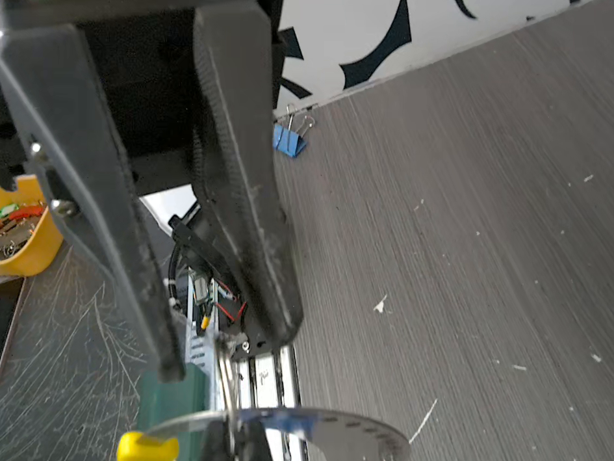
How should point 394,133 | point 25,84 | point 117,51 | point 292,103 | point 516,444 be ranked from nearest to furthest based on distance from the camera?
point 25,84 → point 117,51 → point 516,444 → point 394,133 → point 292,103

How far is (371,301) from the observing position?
0.498 m

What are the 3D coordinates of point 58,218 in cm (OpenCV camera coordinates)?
(-7.6, -0.3, 12.3)

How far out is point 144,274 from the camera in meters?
0.087

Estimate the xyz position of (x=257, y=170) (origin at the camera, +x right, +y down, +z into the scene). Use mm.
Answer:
(-13, -14, 102)

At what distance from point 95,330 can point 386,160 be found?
0.444 metres

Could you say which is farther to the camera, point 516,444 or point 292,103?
point 292,103

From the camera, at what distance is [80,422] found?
1.663ft

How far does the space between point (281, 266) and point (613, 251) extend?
463 mm

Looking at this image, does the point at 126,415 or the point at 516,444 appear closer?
the point at 516,444

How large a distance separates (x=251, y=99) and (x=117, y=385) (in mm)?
511

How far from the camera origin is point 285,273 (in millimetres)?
98

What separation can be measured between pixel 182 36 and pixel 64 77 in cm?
3.6

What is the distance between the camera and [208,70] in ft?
0.352

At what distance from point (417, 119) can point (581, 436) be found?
36.4 centimetres

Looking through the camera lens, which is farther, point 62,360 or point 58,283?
point 58,283

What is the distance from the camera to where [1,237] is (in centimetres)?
70.5

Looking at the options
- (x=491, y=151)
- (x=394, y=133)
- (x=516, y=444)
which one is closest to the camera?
(x=516, y=444)

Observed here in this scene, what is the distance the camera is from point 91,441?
0.491 metres

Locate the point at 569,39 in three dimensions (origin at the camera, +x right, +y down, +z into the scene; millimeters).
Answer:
(327, -232, 607)

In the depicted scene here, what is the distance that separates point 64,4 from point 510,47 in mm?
649

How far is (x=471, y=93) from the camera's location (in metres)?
0.608

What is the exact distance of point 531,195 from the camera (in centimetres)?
51.3
